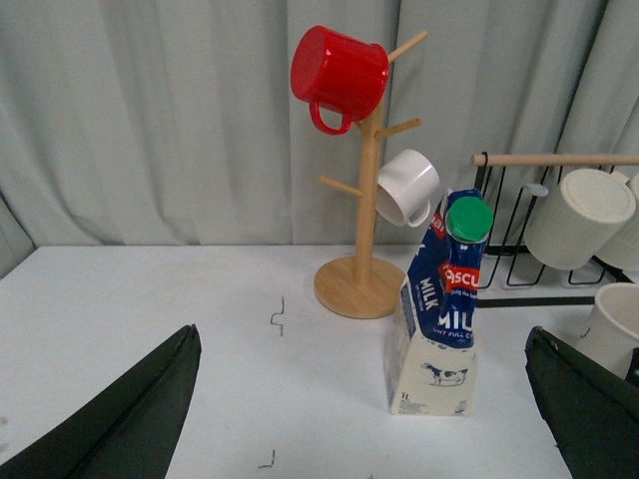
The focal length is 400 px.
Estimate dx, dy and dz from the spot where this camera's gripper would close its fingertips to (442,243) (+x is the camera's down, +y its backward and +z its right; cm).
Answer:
(-2.3, -23.5, 9.5)

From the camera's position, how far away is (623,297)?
402 millimetres

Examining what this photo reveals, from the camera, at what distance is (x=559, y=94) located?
481mm

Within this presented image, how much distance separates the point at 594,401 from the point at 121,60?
1.708ft

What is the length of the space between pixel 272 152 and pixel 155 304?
245 millimetres

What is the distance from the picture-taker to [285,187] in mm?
547

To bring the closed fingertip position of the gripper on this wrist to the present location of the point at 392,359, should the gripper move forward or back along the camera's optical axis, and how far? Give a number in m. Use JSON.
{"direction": "forward", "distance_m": 0.272}

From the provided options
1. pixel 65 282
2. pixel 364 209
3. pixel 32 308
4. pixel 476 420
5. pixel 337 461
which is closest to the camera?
pixel 337 461

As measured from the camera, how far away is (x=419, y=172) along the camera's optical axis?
0.454m

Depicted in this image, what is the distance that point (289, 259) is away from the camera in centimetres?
58.7

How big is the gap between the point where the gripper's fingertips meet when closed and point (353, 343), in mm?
356

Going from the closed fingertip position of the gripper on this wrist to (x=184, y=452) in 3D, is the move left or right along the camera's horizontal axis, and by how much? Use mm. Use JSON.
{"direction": "left", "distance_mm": 124}

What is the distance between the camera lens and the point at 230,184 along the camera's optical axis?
53.9 centimetres

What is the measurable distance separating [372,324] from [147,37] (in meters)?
0.413

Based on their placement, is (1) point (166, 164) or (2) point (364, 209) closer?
(2) point (364, 209)

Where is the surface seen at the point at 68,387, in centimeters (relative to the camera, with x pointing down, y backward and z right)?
(14.3, -39.7, -25.2)

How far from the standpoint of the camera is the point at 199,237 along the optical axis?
1.992 feet

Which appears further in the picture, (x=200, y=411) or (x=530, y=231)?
(x=530, y=231)

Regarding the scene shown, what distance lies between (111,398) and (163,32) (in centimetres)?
45.8

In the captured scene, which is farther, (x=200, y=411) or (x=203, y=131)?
(x=203, y=131)

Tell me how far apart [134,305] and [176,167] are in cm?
18.8

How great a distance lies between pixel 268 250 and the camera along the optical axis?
60.8cm

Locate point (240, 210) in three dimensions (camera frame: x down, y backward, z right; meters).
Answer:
(-0.051, -0.571, -0.113)

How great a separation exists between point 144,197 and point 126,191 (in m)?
0.024

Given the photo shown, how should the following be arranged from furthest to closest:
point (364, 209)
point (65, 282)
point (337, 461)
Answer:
1. point (65, 282)
2. point (364, 209)
3. point (337, 461)

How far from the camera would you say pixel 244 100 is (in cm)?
47.4

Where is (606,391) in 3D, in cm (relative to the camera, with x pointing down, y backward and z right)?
(2.8, -7.5, 5.5)
